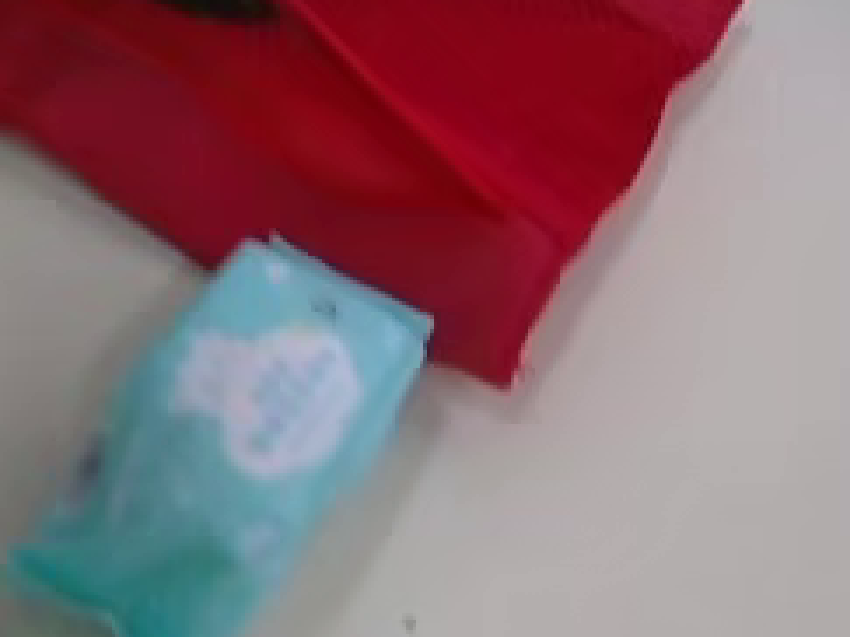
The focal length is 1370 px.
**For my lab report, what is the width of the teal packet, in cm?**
4.5 centimetres.

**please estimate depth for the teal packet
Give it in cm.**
24.7 centimetres.

